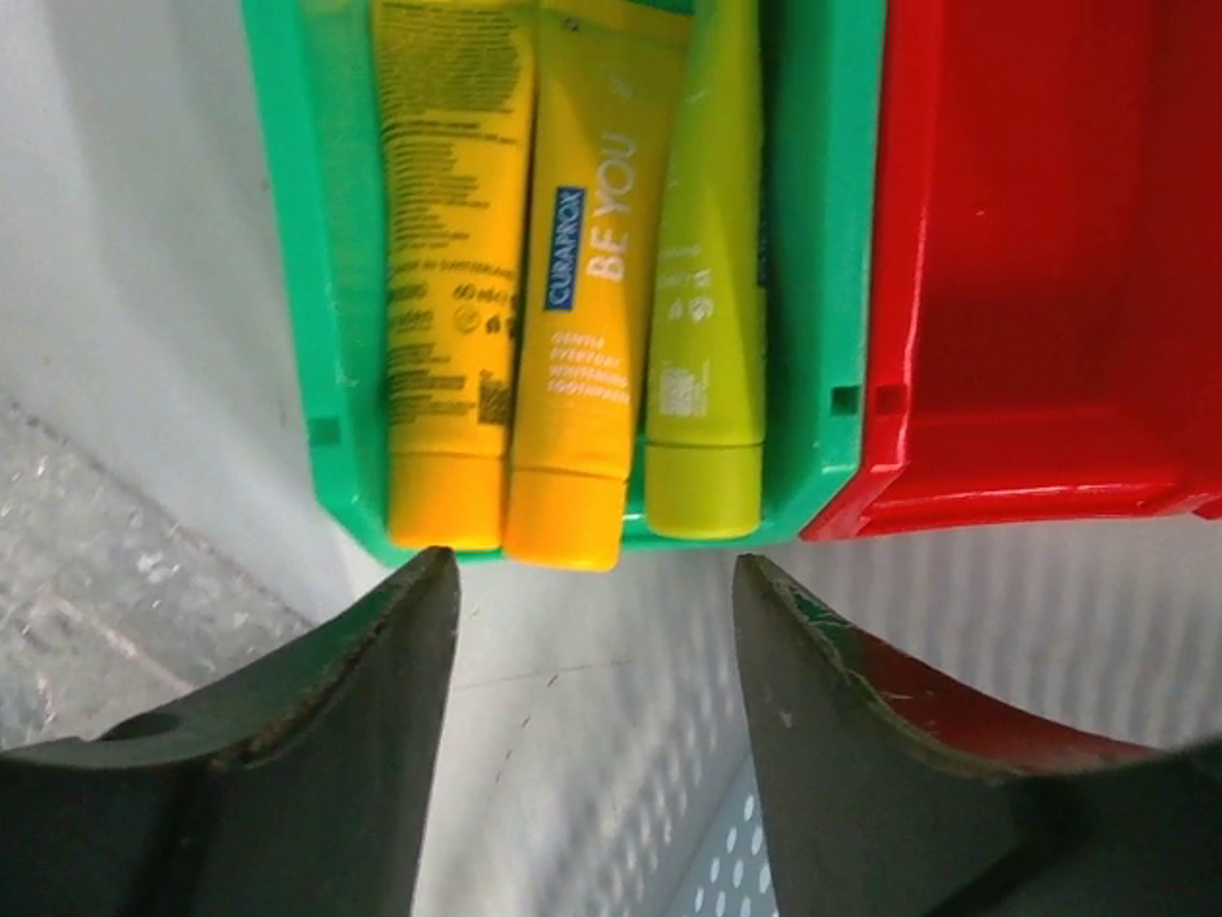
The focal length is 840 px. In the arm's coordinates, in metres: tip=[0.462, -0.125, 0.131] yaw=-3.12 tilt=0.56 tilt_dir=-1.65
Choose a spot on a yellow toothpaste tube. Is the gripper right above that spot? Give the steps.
Yellow toothpaste tube: pixel (706, 362)
Going straight down, the gripper lands at: (581, 478)
Offset right in the image ≈ 0.029 m
Offset up in the image ≈ 0.027 m
Image right, in the arm's axes = (cos(yaw), sin(yaw)) = (cos(-3.12), sin(-3.12)) = (-1.000, -0.022)
Image up, in the arm's axes = (-sin(yaw), cos(yaw)) = (0.022, -1.000)
Move = offset right × image right + offset up × image up = 0.029 × (-1.000, -0.022) + 0.027 × (0.022, -1.000) = (-0.028, -0.028) m
New position = tip + move = (0.462, -0.125) + (-0.028, -0.028) = (0.434, -0.153) m
Length of the move = √((-0.028)² + (-0.028)²) = 0.040 m
Lined up (within 0.02 m)? 0.040 ≥ 0.02, so no
